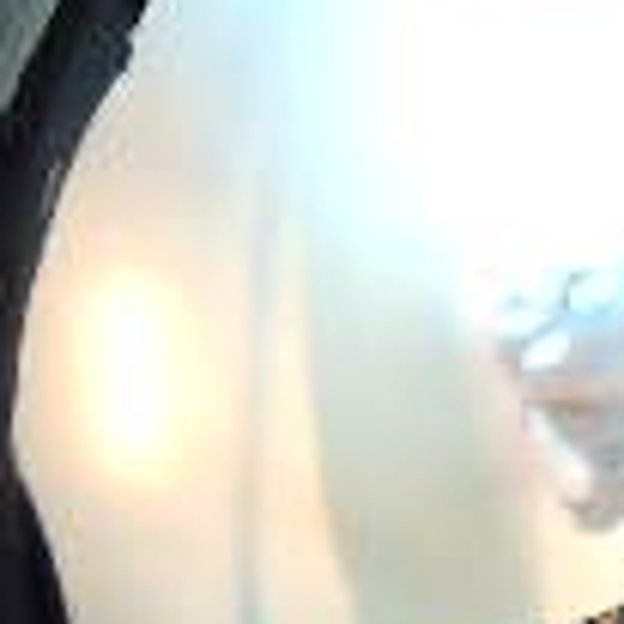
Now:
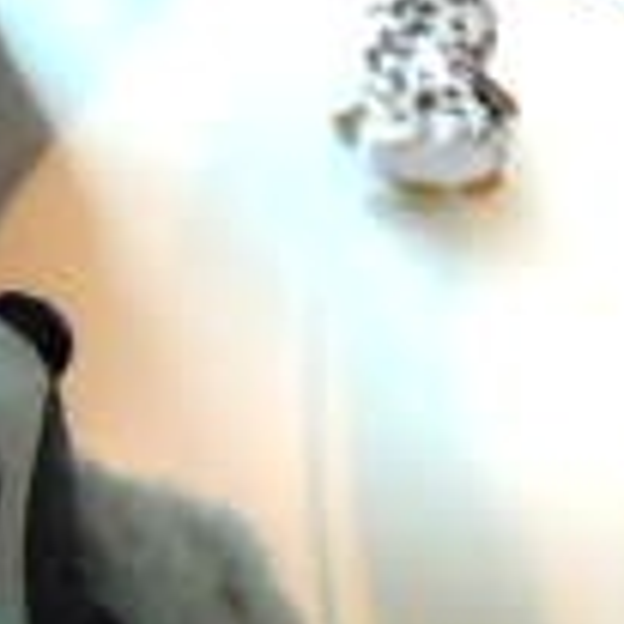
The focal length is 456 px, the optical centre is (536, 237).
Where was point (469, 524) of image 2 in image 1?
[485, 276]
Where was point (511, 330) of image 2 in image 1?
[567, 36]
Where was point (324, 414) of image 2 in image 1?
[305, 94]
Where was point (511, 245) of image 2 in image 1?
out of view
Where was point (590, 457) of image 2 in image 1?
out of view
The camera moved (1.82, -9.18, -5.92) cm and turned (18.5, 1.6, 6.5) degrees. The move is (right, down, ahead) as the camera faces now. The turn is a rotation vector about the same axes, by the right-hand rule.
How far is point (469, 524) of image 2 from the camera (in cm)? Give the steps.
In image 1: (485, 276)
Lens distortion: too large to triangulate
Depth by eye ≈ 25.4 cm
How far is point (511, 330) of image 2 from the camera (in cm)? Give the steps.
In image 1: (567, 36)
Lens distortion: too large to triangulate
Depth by eye ≈ 30.6 cm
